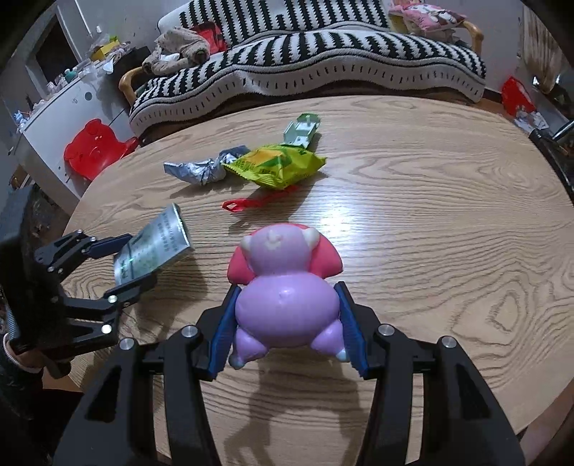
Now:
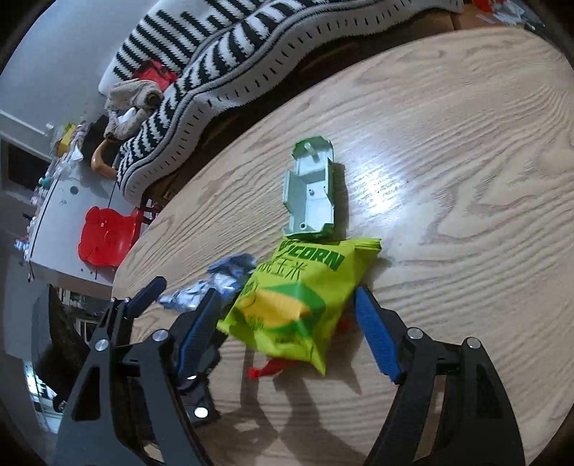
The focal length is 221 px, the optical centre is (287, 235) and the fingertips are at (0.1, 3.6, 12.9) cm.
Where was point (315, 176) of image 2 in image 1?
[304, 133]
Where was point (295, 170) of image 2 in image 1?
[295, 126]
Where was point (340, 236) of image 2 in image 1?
[308, 150]
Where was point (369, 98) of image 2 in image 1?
[355, 112]
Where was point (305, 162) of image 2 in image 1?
[302, 124]
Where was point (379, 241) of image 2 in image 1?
[325, 159]
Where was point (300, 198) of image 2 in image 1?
[290, 140]
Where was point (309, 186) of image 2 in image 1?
[299, 136]
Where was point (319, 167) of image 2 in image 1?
[308, 129]
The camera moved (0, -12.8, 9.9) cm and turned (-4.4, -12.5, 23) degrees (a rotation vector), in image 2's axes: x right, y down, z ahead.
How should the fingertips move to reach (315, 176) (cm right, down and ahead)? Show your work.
Same point in image 1: (304, 133)
Lens distortion: too large to triangulate
Depth ≈ 15.2 cm
Right of the camera ≈ 2.0 cm
Down from the camera ≈ -4.2 cm
From the fingertips = (right, down, depth) − fingertips = (2.0, -4.2, 15.2) − (0.1, 3.6, 12.9) = (1.9, -7.8, 2.3) cm
Would closing now pinch that exact spot? no
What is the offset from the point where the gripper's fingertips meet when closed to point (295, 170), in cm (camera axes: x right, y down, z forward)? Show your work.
Same point in image 1: (295, 126)
Lens distortion: too large to triangulate
Depth ≈ 16.1 cm
Right of the camera ≈ 0.6 cm
Down from the camera ≈ -4.9 cm
From the fingertips = (right, down, depth) − fingertips = (0.6, -4.9, 16.1) − (0.1, 3.6, 12.9) = (0.5, -8.5, 3.2) cm
Would closing now pinch that exact spot? no
